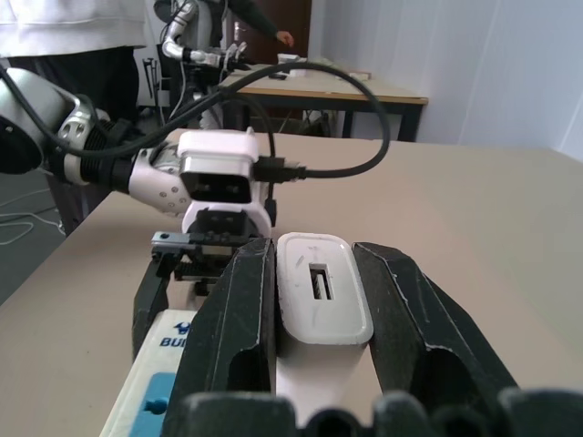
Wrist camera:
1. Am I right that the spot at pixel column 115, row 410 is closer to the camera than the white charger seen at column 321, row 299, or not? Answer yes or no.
No
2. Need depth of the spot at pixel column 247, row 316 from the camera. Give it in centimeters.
Estimated at 6.4 centimeters.
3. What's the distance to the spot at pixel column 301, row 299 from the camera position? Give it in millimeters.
Around 84 millimeters.
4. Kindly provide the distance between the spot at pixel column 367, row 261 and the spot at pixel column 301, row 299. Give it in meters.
Estimated: 0.019 meters.
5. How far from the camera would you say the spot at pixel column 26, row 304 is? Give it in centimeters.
The depth is 25.4 centimeters.
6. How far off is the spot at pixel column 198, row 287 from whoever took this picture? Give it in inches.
Maybe 10.7 inches.
